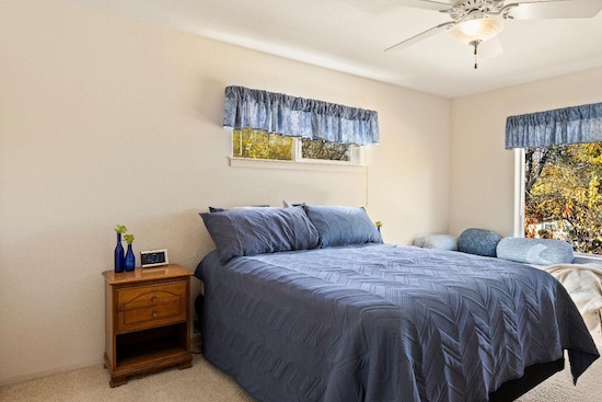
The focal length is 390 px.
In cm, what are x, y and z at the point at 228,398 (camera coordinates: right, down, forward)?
(-37, 102, 204)

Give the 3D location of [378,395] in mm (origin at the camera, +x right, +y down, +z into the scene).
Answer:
(267, 670, 1337)

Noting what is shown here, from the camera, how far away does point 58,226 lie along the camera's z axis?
238 cm

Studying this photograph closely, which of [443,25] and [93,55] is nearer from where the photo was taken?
[443,25]

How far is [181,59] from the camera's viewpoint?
2782 millimetres

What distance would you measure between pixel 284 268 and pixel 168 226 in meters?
1.06

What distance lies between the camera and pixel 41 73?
2.33m

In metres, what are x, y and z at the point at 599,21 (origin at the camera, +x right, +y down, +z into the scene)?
(1.87, -1.13, 2.36)

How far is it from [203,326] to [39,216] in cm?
117

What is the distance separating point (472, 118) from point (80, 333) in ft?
13.7

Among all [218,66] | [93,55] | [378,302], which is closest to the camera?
[378,302]

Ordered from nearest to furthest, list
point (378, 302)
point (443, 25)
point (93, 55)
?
point (378, 302), point (443, 25), point (93, 55)

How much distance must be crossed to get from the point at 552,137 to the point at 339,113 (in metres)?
1.95

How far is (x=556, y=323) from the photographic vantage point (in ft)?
6.41

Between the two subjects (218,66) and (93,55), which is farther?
(218,66)

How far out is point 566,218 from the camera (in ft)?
7.26

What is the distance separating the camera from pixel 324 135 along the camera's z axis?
339 cm

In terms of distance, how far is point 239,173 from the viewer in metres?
3.04

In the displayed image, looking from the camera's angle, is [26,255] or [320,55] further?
[320,55]

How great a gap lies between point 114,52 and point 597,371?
11.8ft

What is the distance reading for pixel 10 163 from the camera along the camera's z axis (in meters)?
2.24

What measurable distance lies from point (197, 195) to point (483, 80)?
9.61 ft

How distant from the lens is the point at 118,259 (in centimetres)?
243
